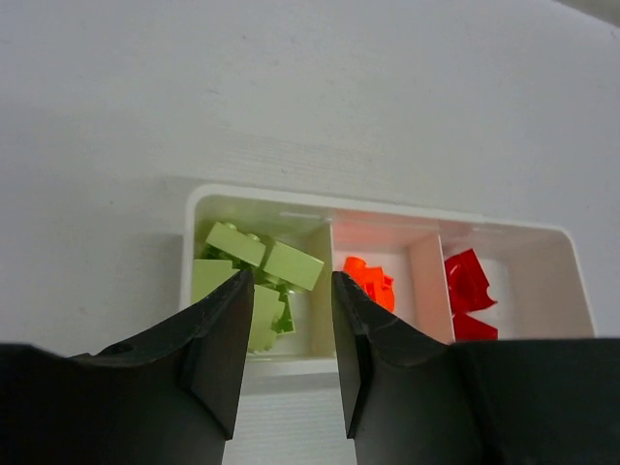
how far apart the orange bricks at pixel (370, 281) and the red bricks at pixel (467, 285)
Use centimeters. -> 9.6cm
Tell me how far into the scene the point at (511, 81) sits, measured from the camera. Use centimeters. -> 43.9cm
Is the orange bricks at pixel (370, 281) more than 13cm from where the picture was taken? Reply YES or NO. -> YES
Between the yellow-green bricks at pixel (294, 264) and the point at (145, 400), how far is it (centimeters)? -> 16.9cm
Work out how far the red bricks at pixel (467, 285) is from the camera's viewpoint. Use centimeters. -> 30.2cm
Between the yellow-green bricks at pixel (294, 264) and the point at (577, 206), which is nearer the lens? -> The yellow-green bricks at pixel (294, 264)
